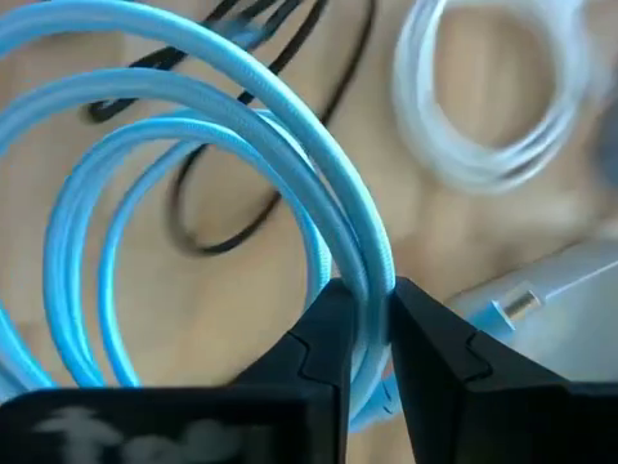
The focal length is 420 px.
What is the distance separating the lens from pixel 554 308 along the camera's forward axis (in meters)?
0.31

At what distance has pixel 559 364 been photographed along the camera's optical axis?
0.31 meters

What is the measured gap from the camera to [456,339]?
0.07 meters

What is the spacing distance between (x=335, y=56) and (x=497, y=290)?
18.5 centimetres

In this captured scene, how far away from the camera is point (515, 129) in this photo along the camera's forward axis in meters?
0.28

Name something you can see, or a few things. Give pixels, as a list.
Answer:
- light-blue coiled cable [115,244]

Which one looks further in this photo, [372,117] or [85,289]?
[372,117]

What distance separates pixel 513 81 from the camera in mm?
279

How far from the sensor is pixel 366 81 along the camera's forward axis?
0.25 meters

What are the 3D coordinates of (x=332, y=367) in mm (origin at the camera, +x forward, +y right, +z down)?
(63, 4, 21)

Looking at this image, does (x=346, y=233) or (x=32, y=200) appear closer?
(x=346, y=233)

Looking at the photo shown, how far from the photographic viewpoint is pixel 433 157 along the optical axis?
0.27 metres

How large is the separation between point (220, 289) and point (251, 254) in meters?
0.03

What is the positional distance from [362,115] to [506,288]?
0.15 m

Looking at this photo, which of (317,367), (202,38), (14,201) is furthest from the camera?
(14,201)

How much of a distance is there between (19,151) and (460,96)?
0.25 meters

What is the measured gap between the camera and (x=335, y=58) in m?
0.25

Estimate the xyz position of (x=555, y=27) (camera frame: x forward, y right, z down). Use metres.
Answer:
(0.280, 0.173, -0.143)
